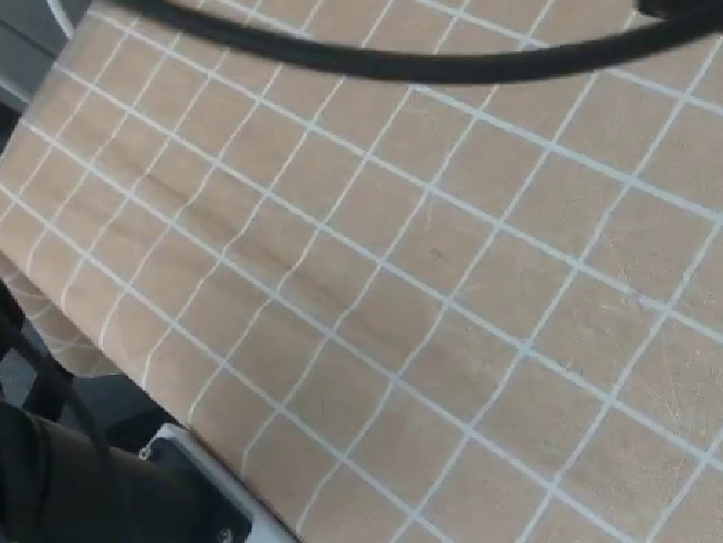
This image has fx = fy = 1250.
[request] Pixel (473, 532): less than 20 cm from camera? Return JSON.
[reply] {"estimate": false}
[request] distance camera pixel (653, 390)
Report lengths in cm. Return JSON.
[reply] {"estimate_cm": 44.1}
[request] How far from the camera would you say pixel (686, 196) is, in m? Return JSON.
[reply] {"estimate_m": 0.468}
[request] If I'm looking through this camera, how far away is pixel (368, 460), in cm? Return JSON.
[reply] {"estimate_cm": 51.6}
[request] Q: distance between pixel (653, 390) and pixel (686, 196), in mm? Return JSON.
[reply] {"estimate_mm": 79}
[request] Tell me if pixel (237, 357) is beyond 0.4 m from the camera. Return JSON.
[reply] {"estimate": true}
